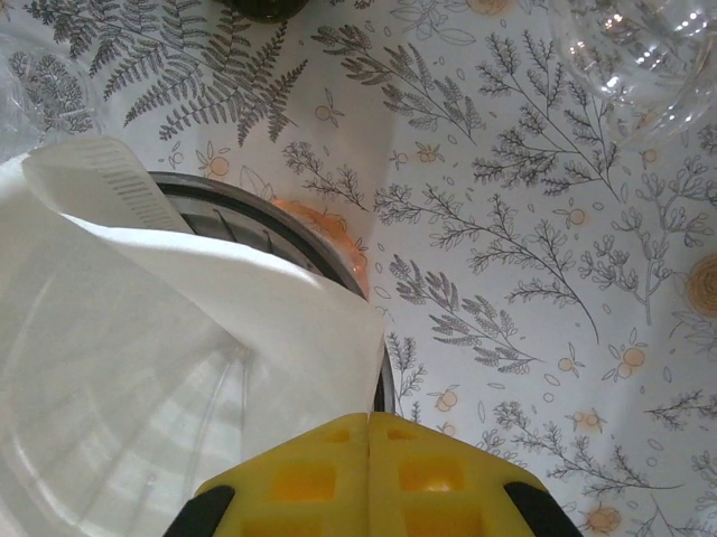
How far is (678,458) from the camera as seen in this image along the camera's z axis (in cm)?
27.2

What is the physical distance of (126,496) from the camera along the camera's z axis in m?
0.111

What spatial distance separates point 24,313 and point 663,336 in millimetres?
311

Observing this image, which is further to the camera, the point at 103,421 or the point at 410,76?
the point at 410,76

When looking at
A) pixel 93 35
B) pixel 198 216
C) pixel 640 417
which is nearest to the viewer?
pixel 198 216

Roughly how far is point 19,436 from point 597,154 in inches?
11.24

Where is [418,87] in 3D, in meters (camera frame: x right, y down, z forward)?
(0.032, -0.103, 0.249)

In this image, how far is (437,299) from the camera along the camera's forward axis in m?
0.261

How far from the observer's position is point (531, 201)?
256 mm

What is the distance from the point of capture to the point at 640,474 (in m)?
0.273

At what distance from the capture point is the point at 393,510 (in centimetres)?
5.7

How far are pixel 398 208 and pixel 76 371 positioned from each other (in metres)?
0.185

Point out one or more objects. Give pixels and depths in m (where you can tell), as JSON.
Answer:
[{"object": "floral tabletop", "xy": [538, 224], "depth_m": 0.257}, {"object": "dark-rimmed glass dripper", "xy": [269, 229]}]

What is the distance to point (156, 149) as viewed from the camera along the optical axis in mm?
251

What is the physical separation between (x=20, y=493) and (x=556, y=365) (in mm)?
257

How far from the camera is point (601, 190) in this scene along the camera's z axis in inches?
10.05

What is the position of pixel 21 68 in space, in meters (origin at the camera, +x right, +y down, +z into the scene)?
(-0.193, -0.113, 0.246)

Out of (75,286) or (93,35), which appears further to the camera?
(93,35)
